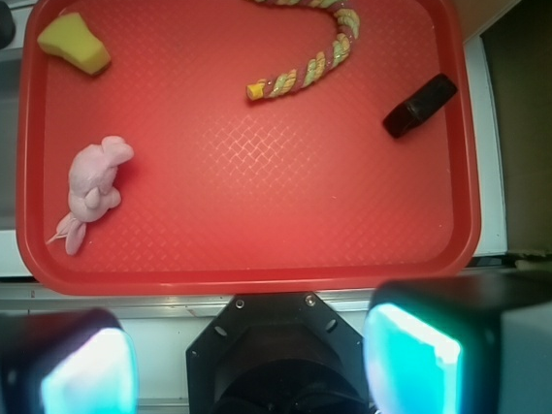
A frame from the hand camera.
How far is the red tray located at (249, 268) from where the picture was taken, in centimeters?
It's about 27.7 centimeters away.
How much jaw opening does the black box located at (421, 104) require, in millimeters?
Best guess: 24 millimeters.
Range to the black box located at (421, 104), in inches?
I'd say 10.0 inches.
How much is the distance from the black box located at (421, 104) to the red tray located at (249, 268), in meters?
approx 0.196 meters
